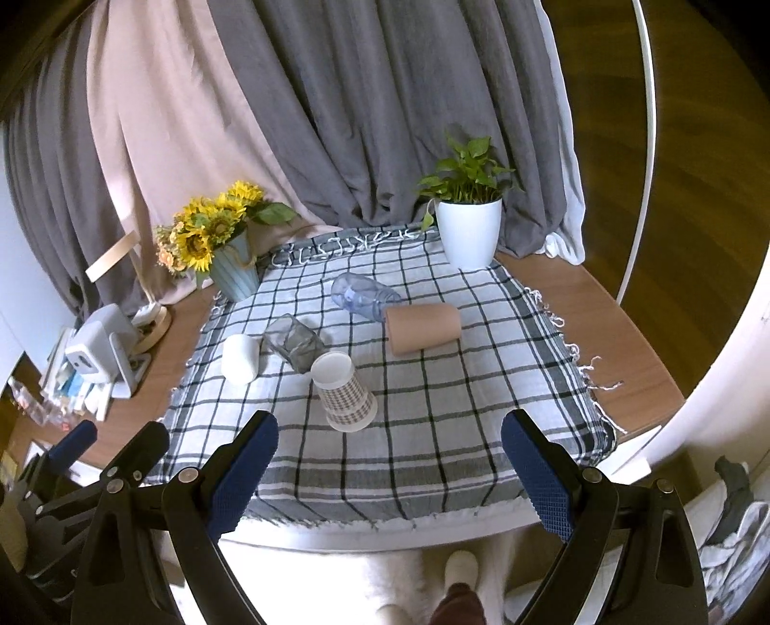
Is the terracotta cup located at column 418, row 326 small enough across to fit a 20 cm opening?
yes

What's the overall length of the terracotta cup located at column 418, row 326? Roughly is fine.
Around 11 cm long.

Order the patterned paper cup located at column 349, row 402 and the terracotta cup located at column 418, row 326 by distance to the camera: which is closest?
It's the patterned paper cup.

